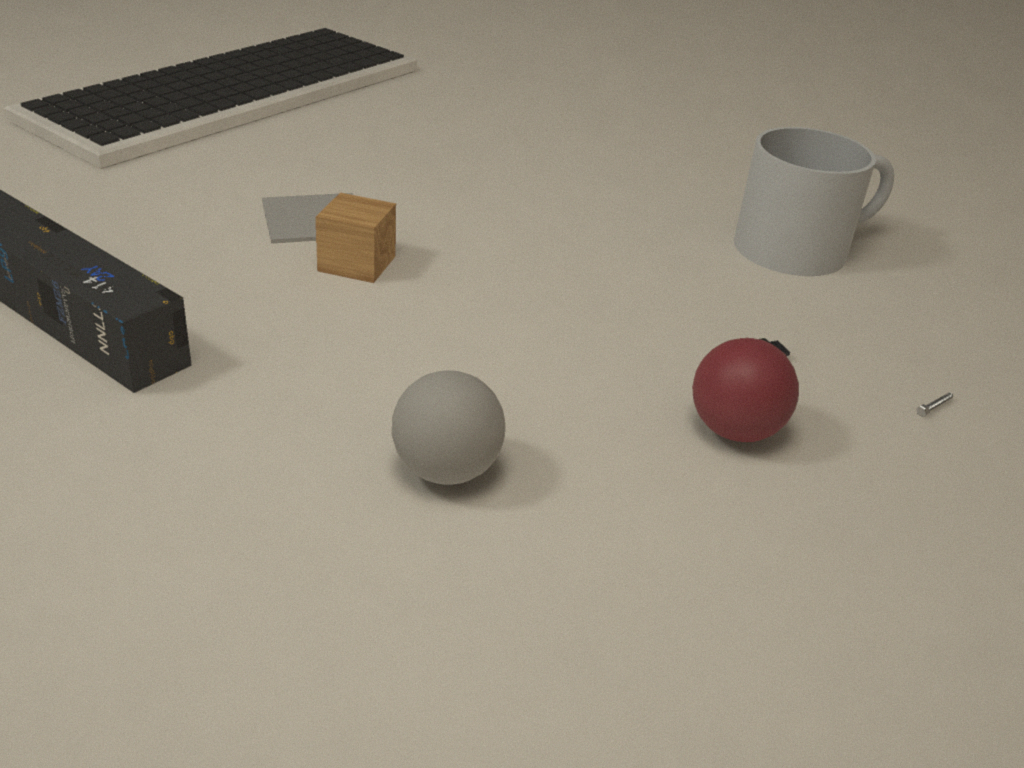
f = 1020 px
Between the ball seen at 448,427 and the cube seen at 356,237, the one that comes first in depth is the ball.
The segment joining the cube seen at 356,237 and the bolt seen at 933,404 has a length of 36.9 cm.
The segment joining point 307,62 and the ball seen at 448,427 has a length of 61.1 cm.
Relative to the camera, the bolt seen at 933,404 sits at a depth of 60.3 cm.
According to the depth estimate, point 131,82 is 89.5 cm from the camera.
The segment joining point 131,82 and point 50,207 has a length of 21.5 cm.
